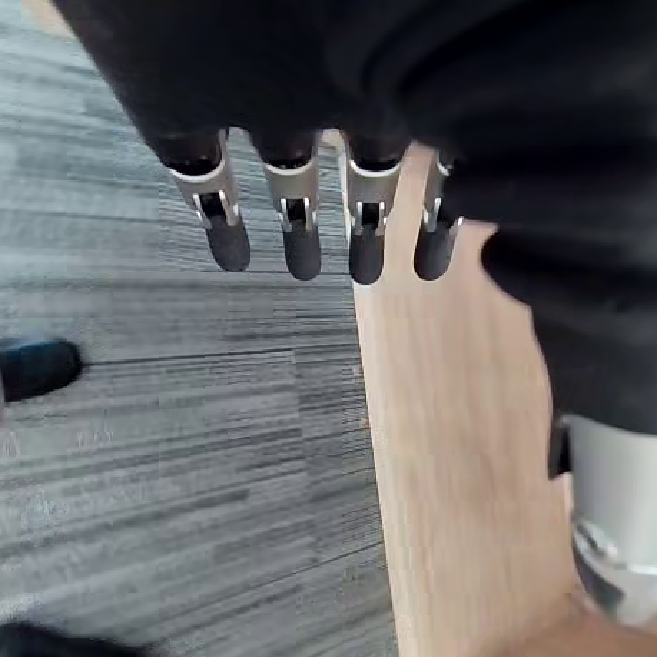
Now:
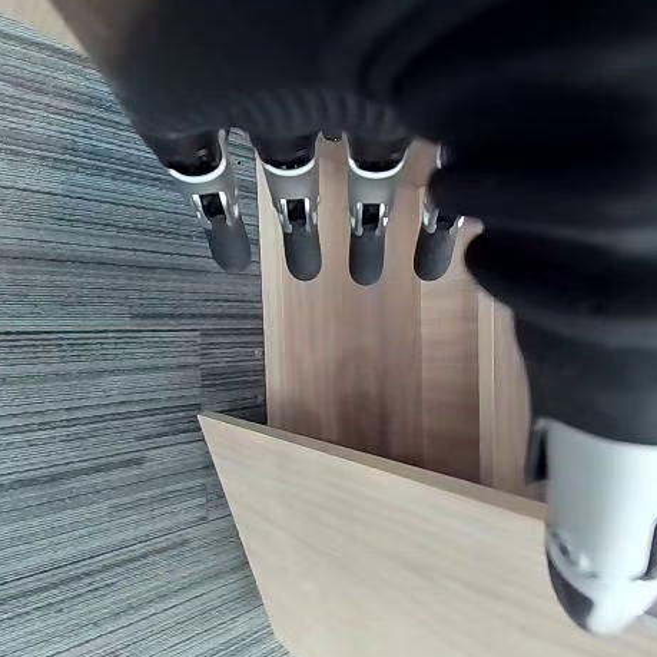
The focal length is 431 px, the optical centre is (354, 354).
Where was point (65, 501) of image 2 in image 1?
[170, 543]
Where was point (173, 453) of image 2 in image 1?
[277, 485]
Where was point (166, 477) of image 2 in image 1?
[272, 513]
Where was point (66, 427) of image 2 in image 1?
[168, 459]
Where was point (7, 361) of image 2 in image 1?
[109, 392]
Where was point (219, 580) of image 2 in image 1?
[337, 636]
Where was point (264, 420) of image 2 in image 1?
[368, 445]
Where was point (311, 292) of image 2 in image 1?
[408, 299]
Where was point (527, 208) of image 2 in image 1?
on the gripper
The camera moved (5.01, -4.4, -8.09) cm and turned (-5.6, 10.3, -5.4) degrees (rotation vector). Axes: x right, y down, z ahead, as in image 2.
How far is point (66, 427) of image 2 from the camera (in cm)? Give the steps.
Match in image 1: (168, 459)
Lens distortion: small
Corrected for the turn = (168, 459) rotated by (5.6, -10.3, 5.4) degrees = (64, 401)
Parallax in y = 401 - 427 = -26 px
Pixels from centre = 401 - 354 = 47 px
Depth = (focal length * move down - pixels from centre * move ahead) / parallax = (431 * (-4.4) - 47 * (-8.09)) / (-26) = (-1896.4 - (-380.23)) / (-26) = -1516.17 / (-26) = 58.3 cm
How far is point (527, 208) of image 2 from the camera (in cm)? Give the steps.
Match in image 1: it moves with the camera, so can't triangulate
Depth ≈ 4.7 cm
